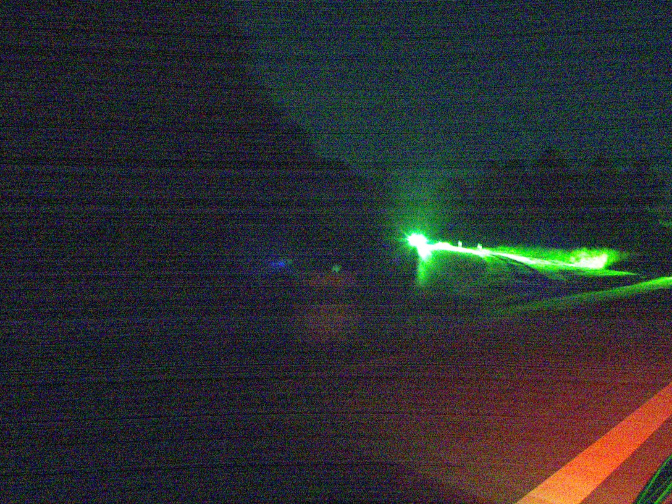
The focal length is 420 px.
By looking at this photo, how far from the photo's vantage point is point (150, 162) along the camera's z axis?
49.2ft

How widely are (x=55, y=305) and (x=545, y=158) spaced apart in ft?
256

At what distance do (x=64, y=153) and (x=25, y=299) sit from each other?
183 inches

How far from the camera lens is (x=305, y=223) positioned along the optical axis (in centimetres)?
2539

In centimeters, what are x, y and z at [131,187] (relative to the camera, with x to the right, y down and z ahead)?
(-702, -215, 1454)

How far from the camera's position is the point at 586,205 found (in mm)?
65489

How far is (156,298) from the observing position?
12.6 meters

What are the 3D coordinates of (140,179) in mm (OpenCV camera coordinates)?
(-6769, -2440, 14703)

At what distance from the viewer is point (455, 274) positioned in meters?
21.8

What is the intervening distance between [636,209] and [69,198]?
76599 mm

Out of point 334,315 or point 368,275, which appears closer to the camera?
point 334,315

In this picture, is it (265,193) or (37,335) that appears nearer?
(37,335)

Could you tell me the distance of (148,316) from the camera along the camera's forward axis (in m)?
10.2

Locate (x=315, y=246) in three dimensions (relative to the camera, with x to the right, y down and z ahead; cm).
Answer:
(-129, -35, 2623)

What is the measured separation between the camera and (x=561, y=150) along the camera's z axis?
7163 centimetres

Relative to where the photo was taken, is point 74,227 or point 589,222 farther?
point 589,222

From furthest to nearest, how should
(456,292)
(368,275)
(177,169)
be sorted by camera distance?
(368,275)
(177,169)
(456,292)

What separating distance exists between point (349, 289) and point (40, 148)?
10.7m

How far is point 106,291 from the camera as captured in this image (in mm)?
11763

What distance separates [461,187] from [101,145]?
72701mm

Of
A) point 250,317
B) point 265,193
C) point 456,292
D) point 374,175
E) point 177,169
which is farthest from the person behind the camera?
point 374,175

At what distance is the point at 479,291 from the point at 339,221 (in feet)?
50.8

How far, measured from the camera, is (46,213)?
41.3 feet
